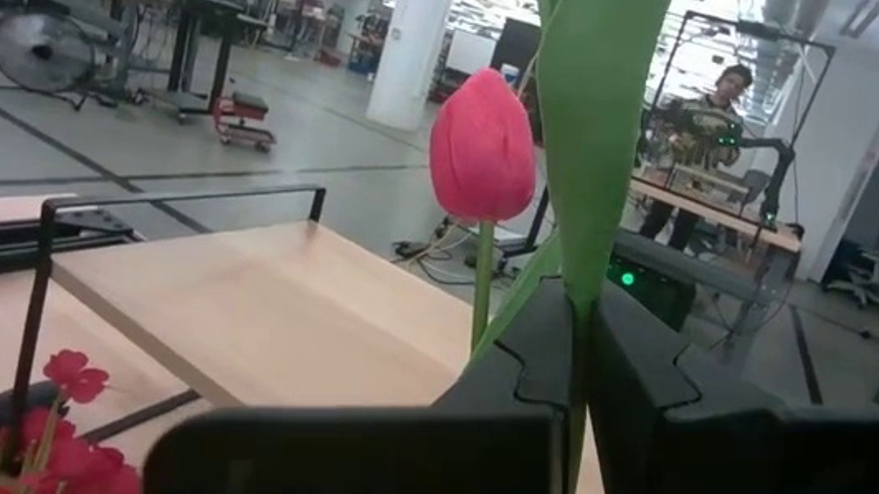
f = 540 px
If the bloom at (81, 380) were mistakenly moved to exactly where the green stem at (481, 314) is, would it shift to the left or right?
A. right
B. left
A. right
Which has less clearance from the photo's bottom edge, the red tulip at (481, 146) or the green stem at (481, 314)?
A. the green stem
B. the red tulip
A. the green stem
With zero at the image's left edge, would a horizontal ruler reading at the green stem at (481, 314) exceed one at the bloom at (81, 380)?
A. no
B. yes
B. yes
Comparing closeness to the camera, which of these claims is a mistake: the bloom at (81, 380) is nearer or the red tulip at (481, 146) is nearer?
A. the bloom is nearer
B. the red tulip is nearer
A. the bloom is nearer
